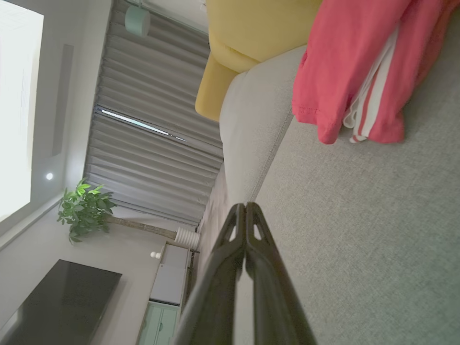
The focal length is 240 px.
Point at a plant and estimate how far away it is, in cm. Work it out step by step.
Location: (86, 205)
Opposite edges: (58, 218), (110, 200)
Apparent size = √((110 - 58)² + (218 - 200)²) = 55 px
True size ≈ 67.8 cm
Depth = focal length × true size / apparent size = 240 × 67.8 / 55 = 295.9 cm
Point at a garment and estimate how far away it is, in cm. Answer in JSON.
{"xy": [362, 65], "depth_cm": 17.0}
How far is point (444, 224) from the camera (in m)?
0.127
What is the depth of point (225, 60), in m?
1.911
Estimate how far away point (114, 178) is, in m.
3.824
